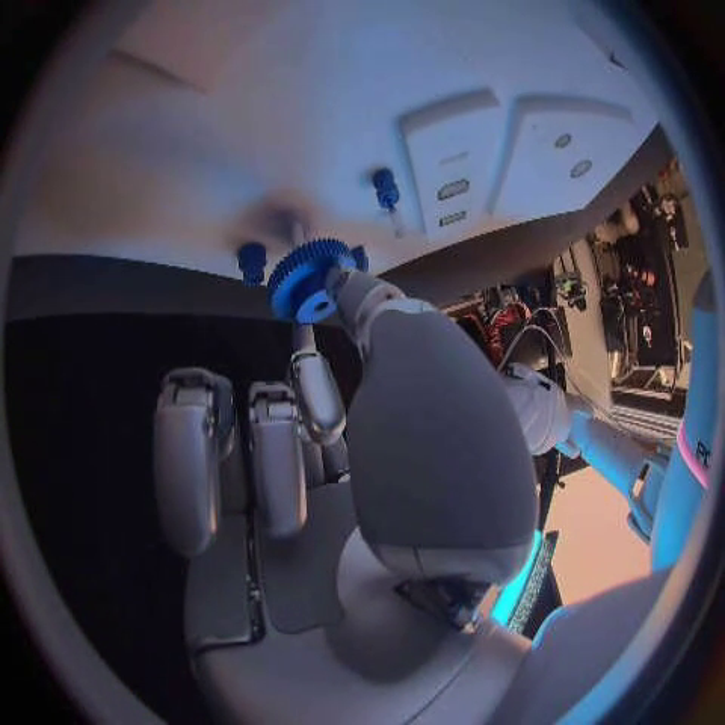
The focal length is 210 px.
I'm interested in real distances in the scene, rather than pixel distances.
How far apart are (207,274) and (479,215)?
0.250 m

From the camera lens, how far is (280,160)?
0.078 metres

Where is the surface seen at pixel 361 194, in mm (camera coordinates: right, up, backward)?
(3, 88, -117)

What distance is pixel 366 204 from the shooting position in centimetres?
12.8

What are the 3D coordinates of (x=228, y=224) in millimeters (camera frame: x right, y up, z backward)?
(-81, 70, -103)

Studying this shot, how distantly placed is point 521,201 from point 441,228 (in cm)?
8.2

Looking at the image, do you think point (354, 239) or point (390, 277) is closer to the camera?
point (354, 239)

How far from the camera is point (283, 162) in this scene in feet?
0.260

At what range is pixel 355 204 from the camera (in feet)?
0.413

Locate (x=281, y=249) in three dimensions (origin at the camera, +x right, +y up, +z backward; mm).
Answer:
(-61, 73, -151)

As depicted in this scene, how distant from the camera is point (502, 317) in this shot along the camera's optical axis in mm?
1165

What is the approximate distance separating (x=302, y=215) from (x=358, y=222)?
0.152ft

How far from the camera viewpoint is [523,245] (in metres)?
0.228

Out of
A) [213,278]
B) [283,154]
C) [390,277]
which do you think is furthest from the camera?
[390,277]

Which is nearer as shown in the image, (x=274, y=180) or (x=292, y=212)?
(x=274, y=180)

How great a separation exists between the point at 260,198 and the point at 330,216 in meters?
0.052

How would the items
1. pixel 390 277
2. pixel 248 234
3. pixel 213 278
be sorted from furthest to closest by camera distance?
pixel 390 277, pixel 213 278, pixel 248 234

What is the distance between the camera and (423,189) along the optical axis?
11.2cm

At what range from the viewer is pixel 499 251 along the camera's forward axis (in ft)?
0.803

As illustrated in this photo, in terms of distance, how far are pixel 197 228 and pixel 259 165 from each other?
0.056 metres

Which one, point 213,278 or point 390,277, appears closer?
point 213,278

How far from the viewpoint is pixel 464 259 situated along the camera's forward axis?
262 millimetres

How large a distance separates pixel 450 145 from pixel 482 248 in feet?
0.646
